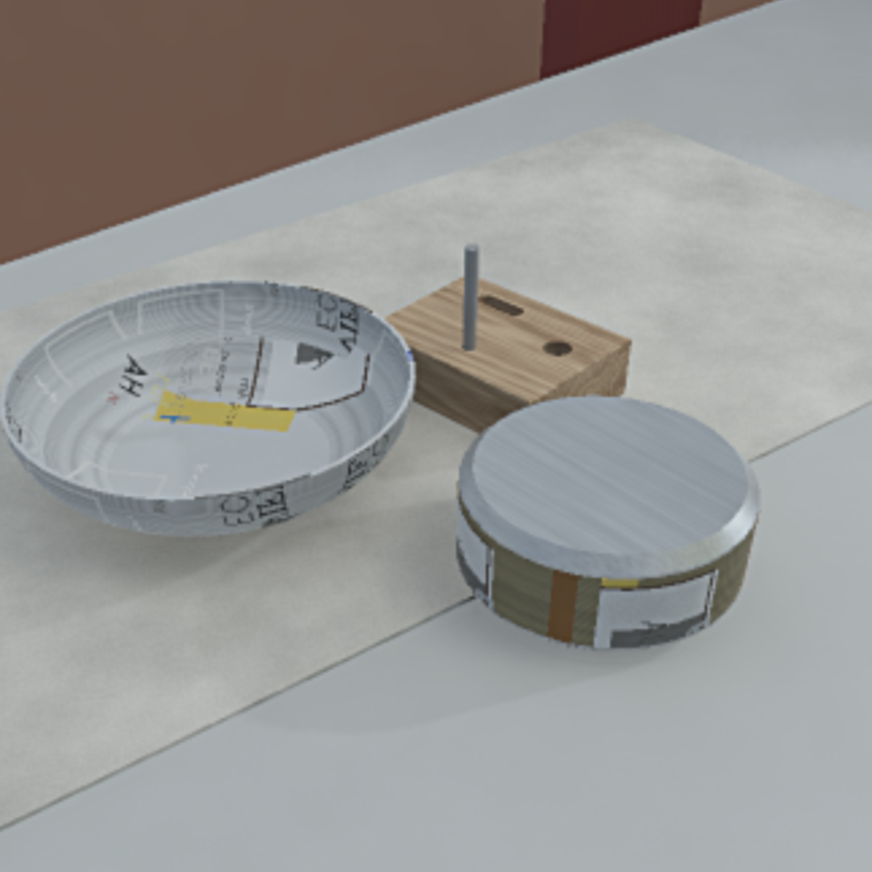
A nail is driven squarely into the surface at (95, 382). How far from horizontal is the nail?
47 deg
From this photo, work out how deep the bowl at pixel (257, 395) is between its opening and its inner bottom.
1.3 inches
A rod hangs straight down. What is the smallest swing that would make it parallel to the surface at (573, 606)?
0 deg
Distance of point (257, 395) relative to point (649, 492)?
6.4 inches
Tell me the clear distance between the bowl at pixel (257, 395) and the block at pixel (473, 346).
0.4 inches
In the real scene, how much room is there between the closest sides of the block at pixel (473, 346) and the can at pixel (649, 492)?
0.6 inches
